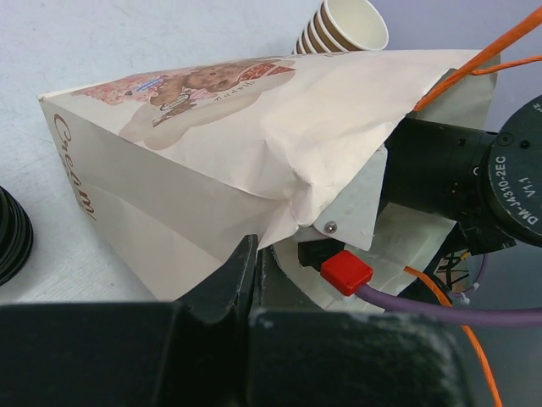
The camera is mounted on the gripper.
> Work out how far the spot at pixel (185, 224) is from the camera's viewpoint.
About 7.1in from the camera.
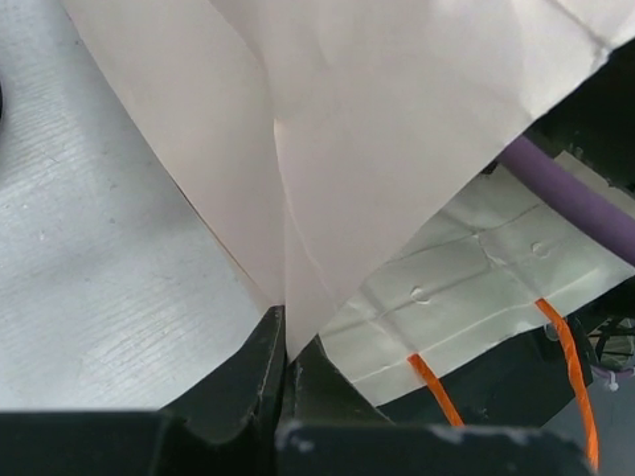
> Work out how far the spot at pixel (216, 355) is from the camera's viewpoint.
About 13.1in from the camera.
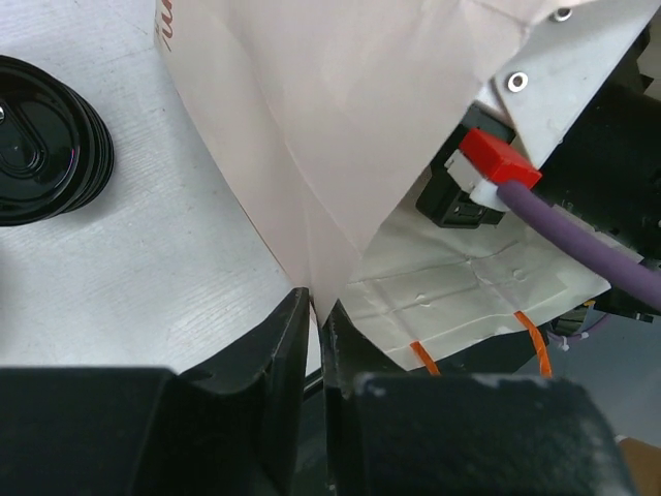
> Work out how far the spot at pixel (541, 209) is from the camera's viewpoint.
About 4.2in from the camera.
